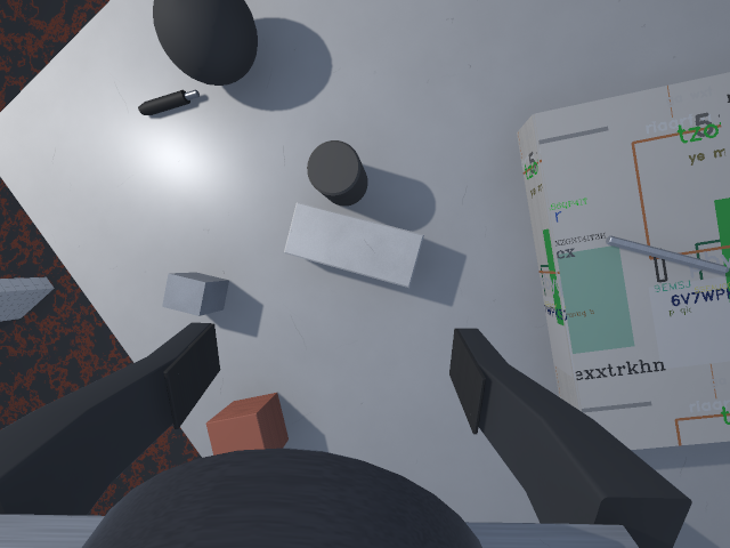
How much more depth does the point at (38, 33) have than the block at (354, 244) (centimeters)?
roughly 103.7 centimeters
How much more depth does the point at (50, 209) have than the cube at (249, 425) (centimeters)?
roughly 5.9 centimeters
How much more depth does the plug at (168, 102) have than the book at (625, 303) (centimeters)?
roughly 5.7 centimeters
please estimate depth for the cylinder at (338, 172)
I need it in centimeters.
roughly 21.9 centimeters
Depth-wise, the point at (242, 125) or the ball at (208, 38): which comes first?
the ball at (208, 38)
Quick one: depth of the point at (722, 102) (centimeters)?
roughly 20.2 centimeters
